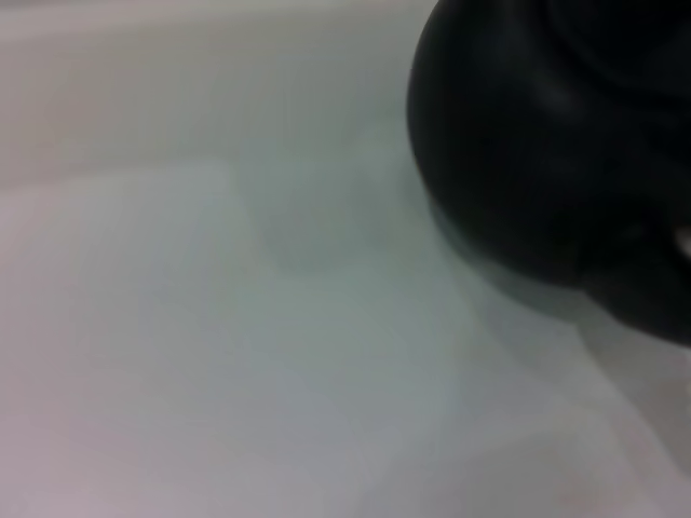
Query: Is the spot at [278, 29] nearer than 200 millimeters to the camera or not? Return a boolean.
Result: false
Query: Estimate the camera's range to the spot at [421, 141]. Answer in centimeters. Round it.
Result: Somewhere near 20 centimeters.
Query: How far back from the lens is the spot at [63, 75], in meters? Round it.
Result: That's 0.26 meters.
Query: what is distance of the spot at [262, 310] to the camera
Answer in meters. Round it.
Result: That's 0.22 meters.
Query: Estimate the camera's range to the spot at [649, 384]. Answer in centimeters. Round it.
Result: About 22 centimeters.
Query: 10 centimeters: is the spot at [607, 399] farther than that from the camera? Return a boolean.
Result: true
